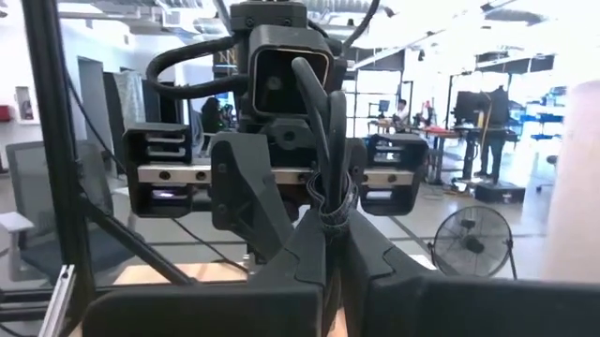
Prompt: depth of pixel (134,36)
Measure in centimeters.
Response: approximately 521 centimeters

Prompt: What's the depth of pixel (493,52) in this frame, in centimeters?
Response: approximately 487 centimeters

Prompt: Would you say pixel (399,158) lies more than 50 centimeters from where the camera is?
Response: no

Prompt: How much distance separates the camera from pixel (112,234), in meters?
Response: approximately 0.53 meters

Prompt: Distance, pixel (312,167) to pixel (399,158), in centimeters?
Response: approximately 6 centimeters

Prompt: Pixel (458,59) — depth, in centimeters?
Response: approximately 498 centimeters

